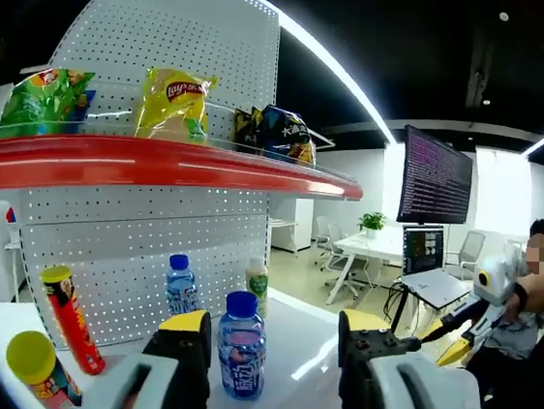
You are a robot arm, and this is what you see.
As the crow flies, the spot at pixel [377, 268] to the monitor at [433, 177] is 2.4 m.
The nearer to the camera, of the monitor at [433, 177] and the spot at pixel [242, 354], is the spot at pixel [242, 354].
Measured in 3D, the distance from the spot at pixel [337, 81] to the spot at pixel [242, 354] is 3.3 m.
